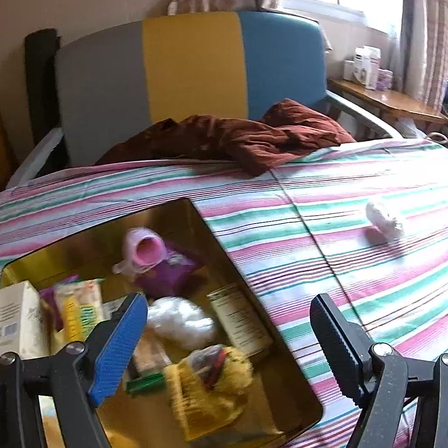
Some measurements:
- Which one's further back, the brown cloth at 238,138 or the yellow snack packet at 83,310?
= brown cloth
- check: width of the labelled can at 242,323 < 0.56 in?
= Nope.
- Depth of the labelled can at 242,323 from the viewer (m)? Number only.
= 0.212
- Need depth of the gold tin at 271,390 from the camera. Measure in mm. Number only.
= 195
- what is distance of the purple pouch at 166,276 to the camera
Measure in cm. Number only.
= 26.1
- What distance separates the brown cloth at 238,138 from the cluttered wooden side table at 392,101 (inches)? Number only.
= 41.2
